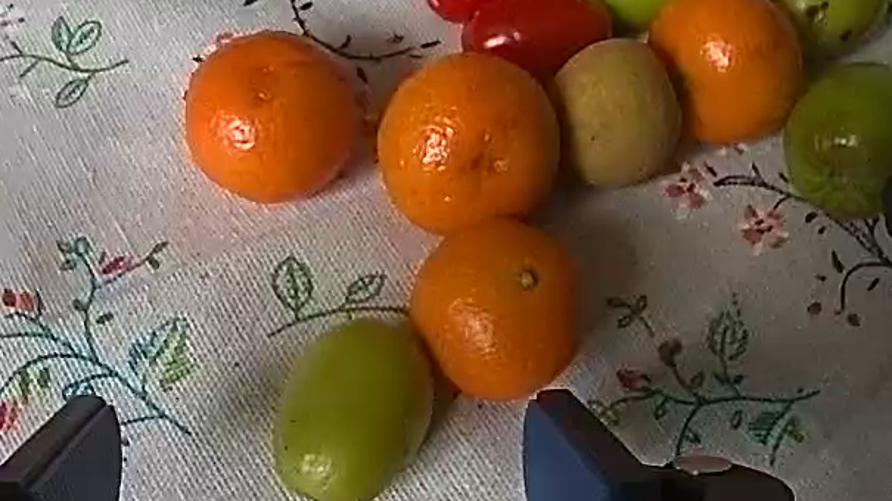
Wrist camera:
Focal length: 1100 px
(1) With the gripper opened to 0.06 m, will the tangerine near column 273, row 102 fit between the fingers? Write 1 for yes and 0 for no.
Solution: 1
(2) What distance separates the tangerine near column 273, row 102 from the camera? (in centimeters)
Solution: 19.3 cm
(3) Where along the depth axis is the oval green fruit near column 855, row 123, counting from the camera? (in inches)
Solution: 7.5 in
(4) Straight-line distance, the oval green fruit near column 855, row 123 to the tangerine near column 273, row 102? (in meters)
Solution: 0.109 m
